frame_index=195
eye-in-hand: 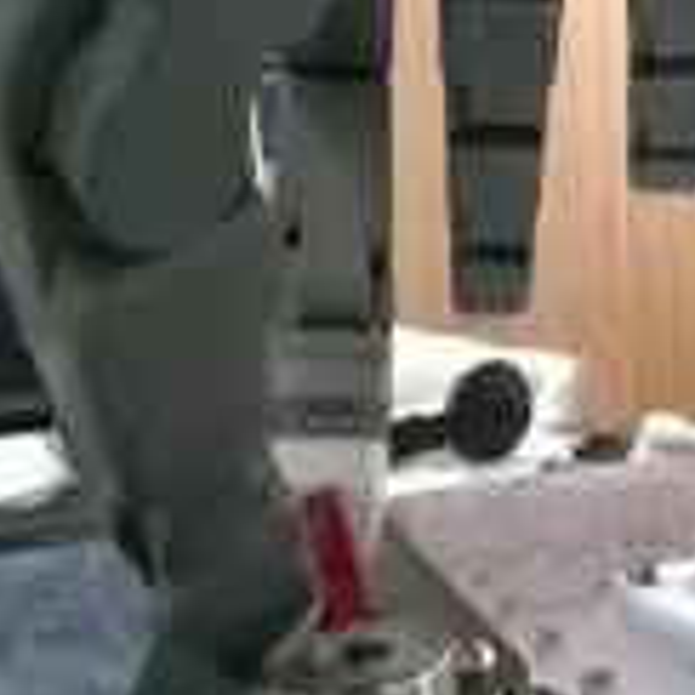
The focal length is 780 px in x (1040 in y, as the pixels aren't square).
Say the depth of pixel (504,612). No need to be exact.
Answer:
0.18 meters.
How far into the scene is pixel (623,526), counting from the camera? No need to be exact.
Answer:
0.25 meters.
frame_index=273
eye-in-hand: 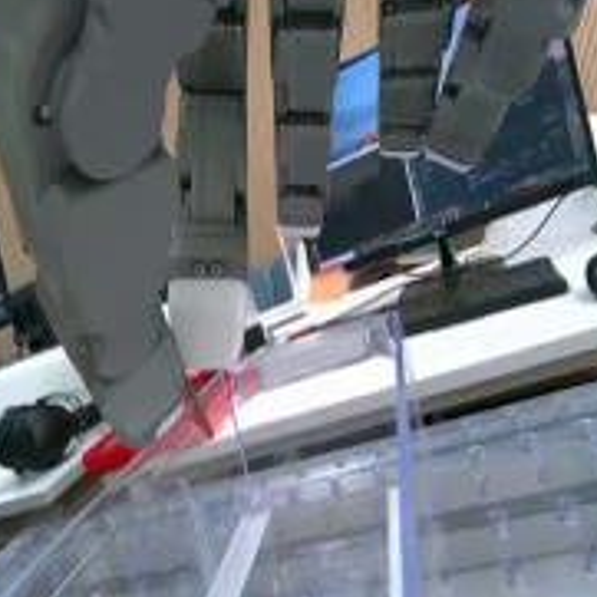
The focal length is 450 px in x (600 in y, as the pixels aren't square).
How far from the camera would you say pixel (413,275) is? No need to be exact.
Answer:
1.08 meters.
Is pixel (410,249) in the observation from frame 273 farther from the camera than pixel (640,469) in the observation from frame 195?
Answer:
Yep.
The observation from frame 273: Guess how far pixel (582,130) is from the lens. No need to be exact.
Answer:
0.79 meters.
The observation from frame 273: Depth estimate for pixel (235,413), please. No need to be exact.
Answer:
0.26 meters.
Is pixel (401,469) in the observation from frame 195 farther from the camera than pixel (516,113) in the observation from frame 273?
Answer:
Yep.
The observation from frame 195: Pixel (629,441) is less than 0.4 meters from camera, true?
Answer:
Nope.
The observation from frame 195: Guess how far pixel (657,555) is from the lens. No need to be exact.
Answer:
0.21 meters.
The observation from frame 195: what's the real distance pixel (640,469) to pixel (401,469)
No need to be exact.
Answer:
0.65 meters.
